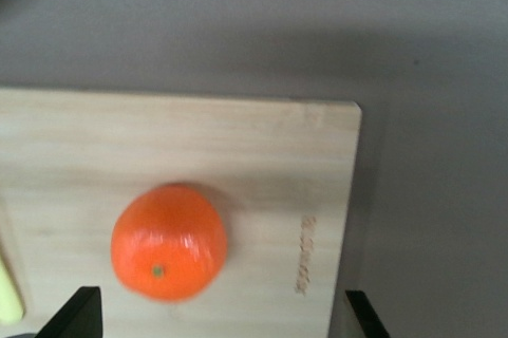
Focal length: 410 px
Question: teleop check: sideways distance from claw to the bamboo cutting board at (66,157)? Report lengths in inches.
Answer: 4.6 inches left

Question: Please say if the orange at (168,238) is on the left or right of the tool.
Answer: left

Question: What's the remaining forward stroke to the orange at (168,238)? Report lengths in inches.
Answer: approximately 3.2 inches

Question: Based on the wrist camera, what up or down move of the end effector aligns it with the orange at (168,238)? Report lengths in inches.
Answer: 0.3 inches up

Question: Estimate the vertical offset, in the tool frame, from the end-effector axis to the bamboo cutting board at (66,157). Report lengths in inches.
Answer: 2.0 inches up

